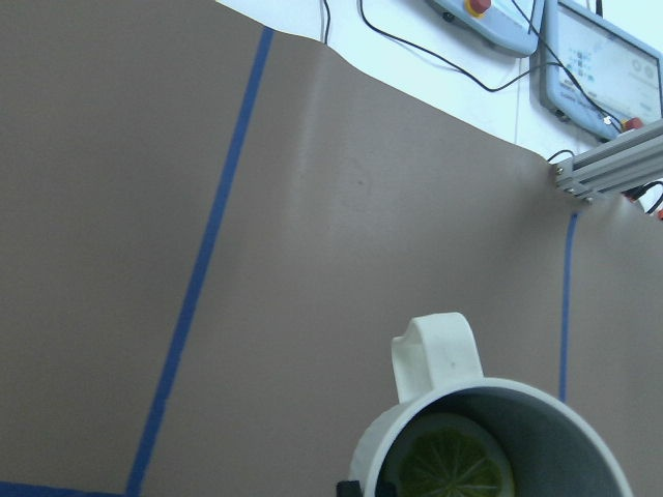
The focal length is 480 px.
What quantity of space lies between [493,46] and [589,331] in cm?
44.7

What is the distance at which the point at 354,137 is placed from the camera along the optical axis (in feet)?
1.511

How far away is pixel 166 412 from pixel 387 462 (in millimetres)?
194

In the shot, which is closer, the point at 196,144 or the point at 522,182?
the point at 196,144

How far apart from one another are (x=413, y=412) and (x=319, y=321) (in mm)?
242

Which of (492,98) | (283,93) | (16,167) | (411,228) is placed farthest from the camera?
(492,98)

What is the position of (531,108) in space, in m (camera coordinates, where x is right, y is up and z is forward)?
(0.310, 0.222, 0.746)

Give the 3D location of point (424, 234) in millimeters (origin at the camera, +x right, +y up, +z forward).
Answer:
(90, 17, 472)

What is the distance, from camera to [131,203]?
35.9 cm

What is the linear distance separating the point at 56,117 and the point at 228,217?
0.142m

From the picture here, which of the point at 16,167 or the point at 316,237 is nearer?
the point at 16,167

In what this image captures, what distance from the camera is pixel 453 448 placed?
8.41 inches

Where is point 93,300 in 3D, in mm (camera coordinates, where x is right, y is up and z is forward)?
(-165, -34, 334)

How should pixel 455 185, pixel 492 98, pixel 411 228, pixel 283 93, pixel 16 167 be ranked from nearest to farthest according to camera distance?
1. pixel 16 167
2. pixel 283 93
3. pixel 411 228
4. pixel 455 185
5. pixel 492 98

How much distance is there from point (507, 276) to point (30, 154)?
442mm

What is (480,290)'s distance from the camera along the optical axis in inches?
19.23

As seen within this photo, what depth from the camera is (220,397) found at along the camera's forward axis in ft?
1.173

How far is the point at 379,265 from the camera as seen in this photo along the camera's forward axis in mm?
443

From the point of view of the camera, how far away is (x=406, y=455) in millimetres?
212

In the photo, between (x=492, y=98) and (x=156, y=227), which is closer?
(x=156, y=227)

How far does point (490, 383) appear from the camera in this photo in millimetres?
176

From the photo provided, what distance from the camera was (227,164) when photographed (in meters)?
0.399

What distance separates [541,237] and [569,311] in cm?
8.8
